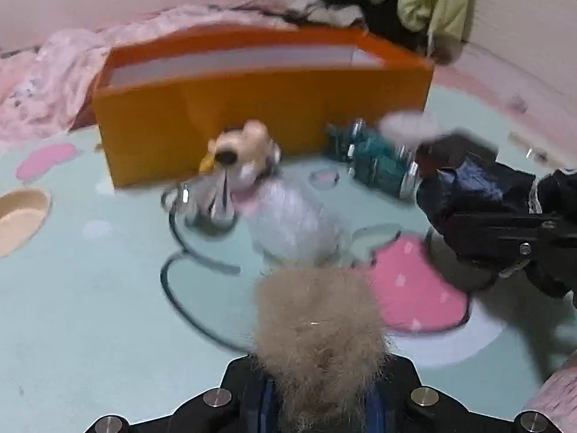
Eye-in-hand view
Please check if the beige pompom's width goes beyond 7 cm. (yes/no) No.
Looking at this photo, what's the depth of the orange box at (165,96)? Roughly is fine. About 18 cm.
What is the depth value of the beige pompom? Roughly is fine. About 10 cm.
